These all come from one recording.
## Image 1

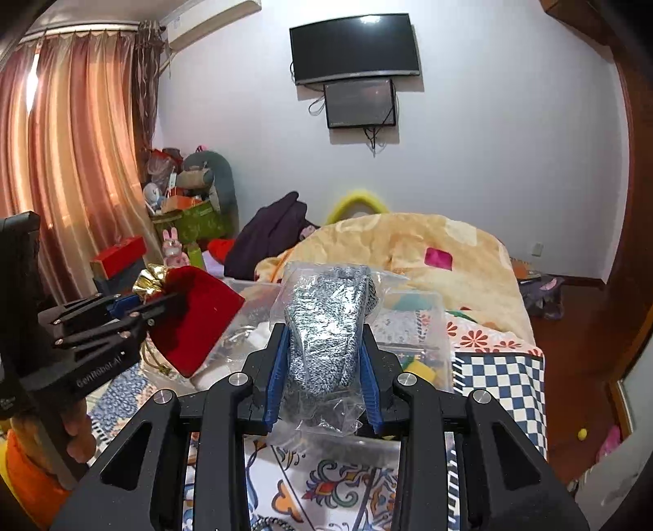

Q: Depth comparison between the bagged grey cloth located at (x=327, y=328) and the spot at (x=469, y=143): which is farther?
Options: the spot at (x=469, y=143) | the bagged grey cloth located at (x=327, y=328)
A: the spot at (x=469, y=143)
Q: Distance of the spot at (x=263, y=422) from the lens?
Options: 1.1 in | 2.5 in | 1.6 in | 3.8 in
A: 2.5 in
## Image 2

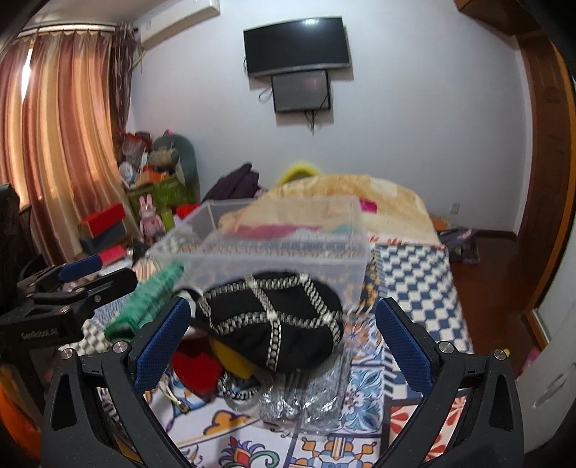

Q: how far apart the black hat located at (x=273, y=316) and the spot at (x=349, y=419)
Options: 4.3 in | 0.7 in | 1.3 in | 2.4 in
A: 4.3 in
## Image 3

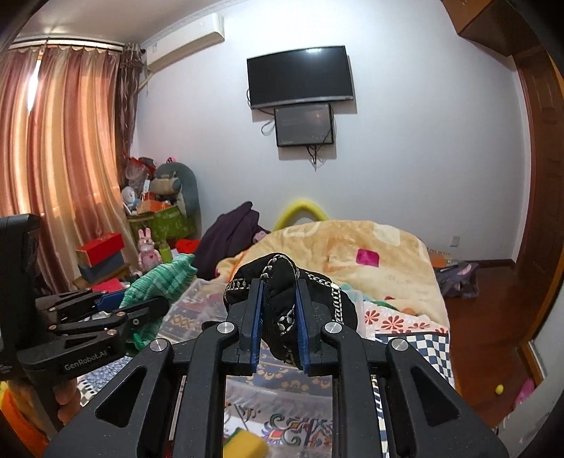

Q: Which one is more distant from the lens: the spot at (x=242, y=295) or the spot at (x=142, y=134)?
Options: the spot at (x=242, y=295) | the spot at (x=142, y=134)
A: the spot at (x=142, y=134)
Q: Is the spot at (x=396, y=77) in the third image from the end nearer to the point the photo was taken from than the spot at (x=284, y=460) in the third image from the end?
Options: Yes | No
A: No
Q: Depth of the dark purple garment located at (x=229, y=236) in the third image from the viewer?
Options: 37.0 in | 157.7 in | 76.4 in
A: 37.0 in
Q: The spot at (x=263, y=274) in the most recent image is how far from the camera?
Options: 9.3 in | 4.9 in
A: 4.9 in
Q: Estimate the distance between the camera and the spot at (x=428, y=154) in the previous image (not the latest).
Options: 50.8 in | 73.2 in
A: 50.8 in
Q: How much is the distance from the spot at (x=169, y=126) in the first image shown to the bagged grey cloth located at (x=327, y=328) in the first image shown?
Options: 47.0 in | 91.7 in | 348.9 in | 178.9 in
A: 91.7 in
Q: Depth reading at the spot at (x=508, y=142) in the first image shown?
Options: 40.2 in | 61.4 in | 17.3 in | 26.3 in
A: 40.2 in
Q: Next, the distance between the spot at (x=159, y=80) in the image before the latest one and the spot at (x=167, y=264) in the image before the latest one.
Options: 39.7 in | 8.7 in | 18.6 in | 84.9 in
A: 84.9 in
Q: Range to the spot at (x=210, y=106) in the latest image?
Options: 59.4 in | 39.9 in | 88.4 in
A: 59.4 in
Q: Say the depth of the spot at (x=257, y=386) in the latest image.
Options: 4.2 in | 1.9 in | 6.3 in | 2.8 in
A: 6.3 in
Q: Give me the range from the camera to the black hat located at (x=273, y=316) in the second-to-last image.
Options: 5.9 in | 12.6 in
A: 5.9 in
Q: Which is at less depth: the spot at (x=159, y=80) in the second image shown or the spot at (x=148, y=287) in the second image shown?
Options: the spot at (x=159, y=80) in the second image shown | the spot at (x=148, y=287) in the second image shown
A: the spot at (x=148, y=287) in the second image shown
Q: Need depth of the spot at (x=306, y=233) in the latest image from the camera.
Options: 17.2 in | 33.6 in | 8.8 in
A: 33.6 in
